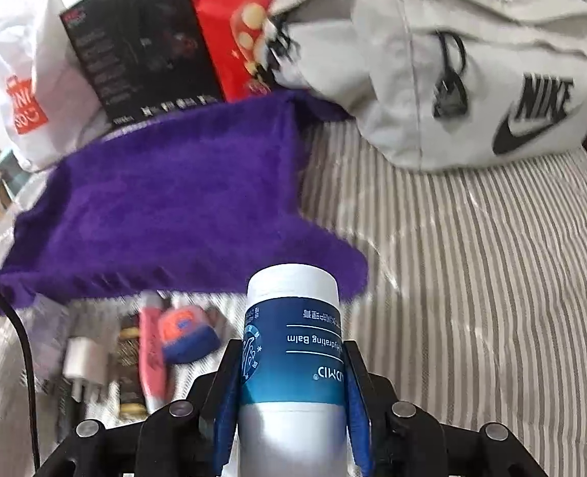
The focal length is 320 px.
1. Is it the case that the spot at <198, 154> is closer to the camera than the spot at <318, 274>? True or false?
false
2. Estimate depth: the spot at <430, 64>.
0.180 m
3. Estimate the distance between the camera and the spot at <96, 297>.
0.225 m
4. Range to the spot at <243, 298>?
0.206 m
